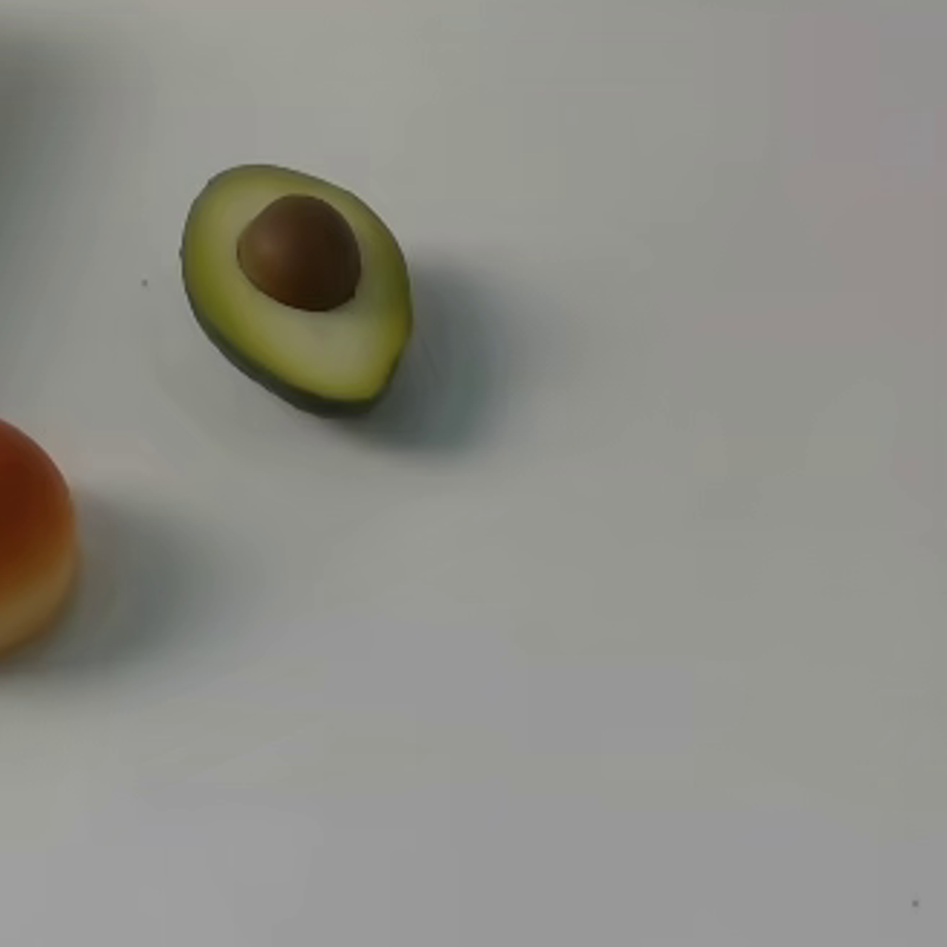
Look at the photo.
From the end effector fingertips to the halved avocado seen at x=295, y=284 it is 34 centimetres.
